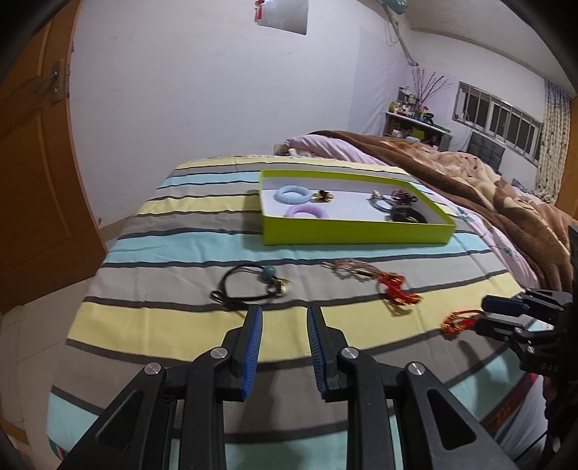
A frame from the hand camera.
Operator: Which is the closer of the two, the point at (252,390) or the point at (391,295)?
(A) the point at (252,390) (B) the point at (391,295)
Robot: (A) the point at (252,390)
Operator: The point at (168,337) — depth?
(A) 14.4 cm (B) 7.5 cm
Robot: (A) 14.4 cm
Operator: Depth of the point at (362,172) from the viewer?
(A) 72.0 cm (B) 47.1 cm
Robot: (B) 47.1 cm
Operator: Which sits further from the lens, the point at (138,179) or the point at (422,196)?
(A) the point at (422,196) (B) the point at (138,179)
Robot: (B) the point at (138,179)
